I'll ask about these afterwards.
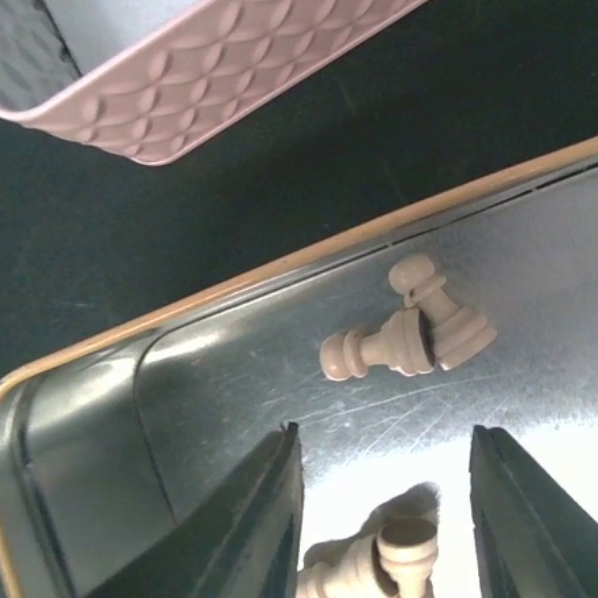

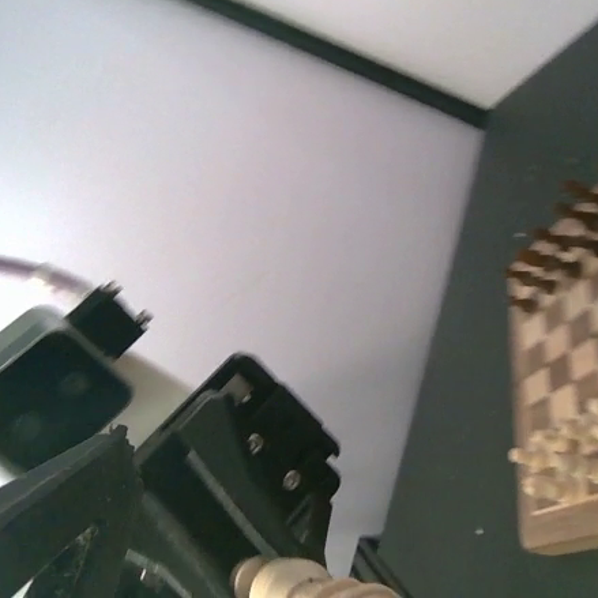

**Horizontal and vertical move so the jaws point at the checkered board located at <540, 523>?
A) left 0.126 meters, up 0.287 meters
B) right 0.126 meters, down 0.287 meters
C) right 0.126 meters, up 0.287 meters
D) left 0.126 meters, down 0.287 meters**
B) right 0.126 meters, down 0.287 meters

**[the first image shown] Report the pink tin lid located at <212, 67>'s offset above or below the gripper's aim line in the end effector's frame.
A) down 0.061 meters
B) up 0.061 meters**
B) up 0.061 meters

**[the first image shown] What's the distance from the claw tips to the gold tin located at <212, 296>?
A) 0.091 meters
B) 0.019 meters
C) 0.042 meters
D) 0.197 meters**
C) 0.042 meters

